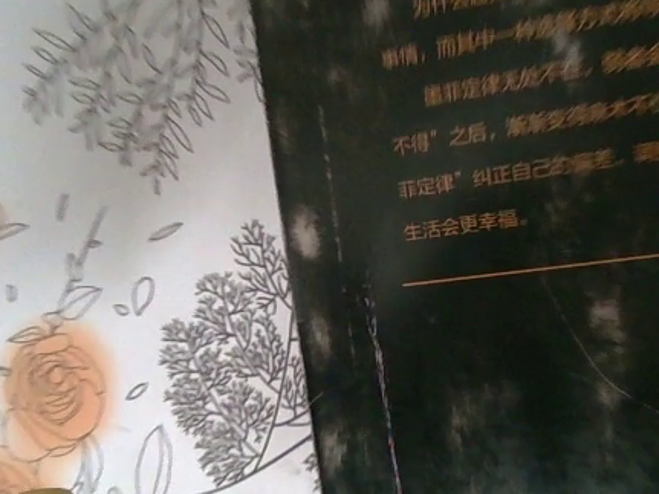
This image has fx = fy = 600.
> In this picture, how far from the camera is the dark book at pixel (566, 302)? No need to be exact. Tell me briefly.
The dark book at pixel (566, 302) lies at roughly 4 in from the camera.
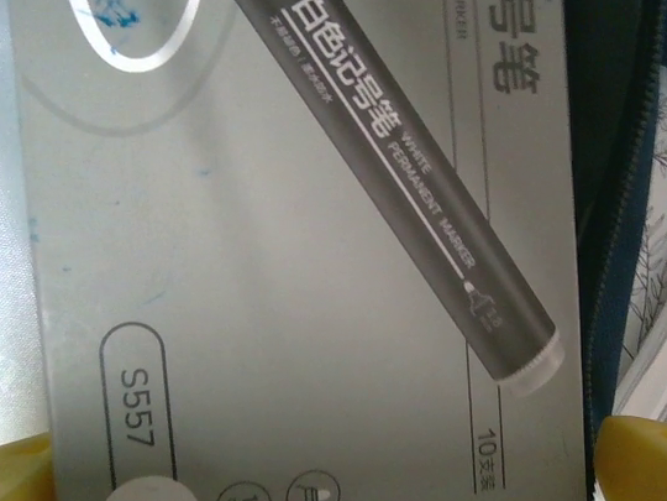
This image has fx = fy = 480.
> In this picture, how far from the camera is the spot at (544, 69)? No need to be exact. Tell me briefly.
The spot at (544, 69) lies at roughly 3 in from the camera.
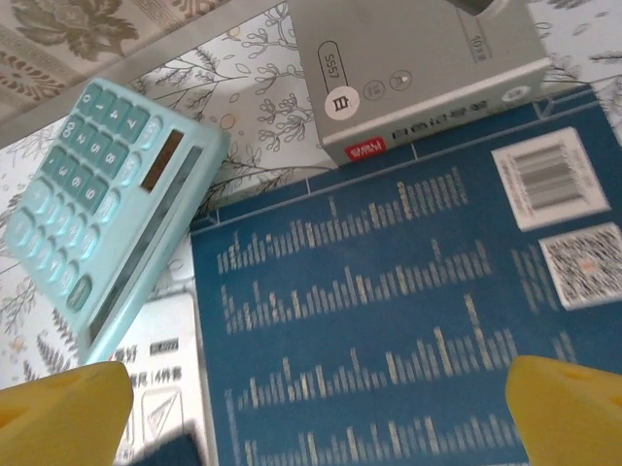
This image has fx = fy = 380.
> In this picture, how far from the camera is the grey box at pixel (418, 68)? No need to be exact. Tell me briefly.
The grey box at pixel (418, 68) lies at roughly 6 in from the camera.
